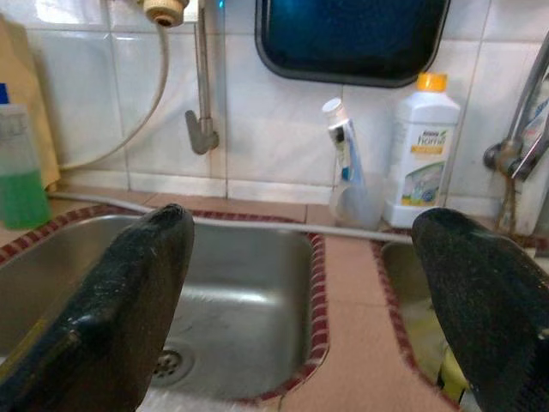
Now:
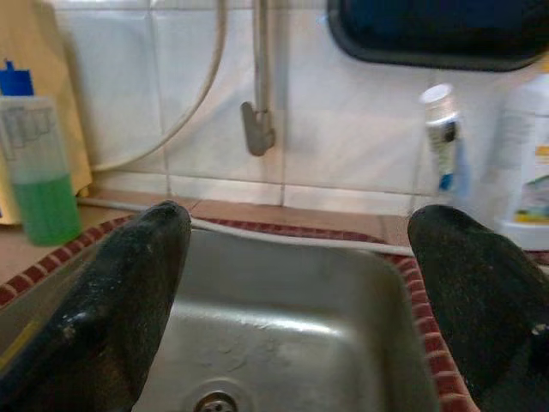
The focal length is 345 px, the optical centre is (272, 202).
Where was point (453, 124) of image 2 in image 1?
[341, 129]
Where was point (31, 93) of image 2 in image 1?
[6, 101]
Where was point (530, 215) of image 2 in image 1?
[412, 200]
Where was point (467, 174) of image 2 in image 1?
[358, 167]
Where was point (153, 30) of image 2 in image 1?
[113, 49]
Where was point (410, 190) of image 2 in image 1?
[330, 182]
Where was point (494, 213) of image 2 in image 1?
[387, 198]
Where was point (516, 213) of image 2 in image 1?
[402, 198]
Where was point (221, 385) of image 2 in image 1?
[171, 344]
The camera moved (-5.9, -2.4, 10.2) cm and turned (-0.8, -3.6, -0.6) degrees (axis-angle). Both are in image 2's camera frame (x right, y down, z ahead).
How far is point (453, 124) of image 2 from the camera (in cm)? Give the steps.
Same point in image 1: (341, 129)
Lens distortion: small
Corrected for the turn = (341, 129) rotated by (0.8, 3.6, 0.6) degrees = (365, 124)
Disparity in x = 365 - 453 = -88 px
Pixels from centre = 365 - 272 = 93 px
Depth = (focal length × move right - pixels from centre × move ahead) / disparity = (345 × (-5.9) - 93 × 10.2) / (-88) = (-2035.5 - 948.6) / (-88) = -2984.1 / (-88) = 33.9 cm
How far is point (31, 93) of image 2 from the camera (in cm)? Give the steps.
Same point in image 1: (6, 101)
Lens distortion: small
Corrected for the turn = (6, 101) rotated by (0.8, 3.6, 0.6) degrees = (39, 98)
Disparity in x = 39 - 31 = 8 px, too small to triangulate
Estimated depth ≈ 37.2 cm
